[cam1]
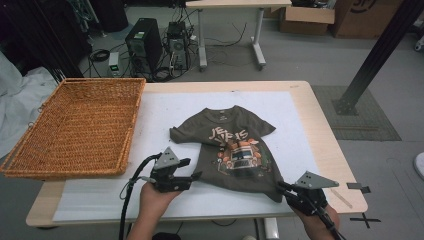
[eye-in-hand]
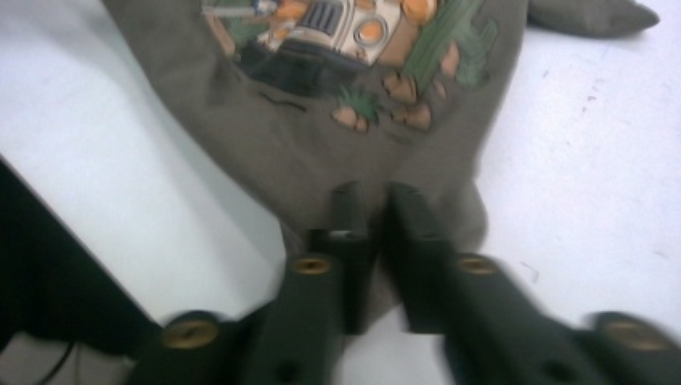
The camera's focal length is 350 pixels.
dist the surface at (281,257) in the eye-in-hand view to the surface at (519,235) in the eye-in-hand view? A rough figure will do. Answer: roughly 98 millimetres
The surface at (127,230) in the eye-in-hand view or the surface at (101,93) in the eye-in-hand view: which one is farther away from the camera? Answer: the surface at (101,93) in the eye-in-hand view
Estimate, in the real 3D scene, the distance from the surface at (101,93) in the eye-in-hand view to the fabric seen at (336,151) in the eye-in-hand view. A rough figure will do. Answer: roughly 149 millimetres
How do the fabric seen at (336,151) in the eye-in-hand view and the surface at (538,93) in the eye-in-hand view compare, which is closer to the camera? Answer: the fabric seen at (336,151) in the eye-in-hand view
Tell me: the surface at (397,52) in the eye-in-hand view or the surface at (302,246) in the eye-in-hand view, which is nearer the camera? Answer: the surface at (302,246) in the eye-in-hand view
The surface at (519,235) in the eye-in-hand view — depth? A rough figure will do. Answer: roughly 144 millimetres
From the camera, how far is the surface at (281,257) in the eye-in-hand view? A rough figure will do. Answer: roughly 138 millimetres
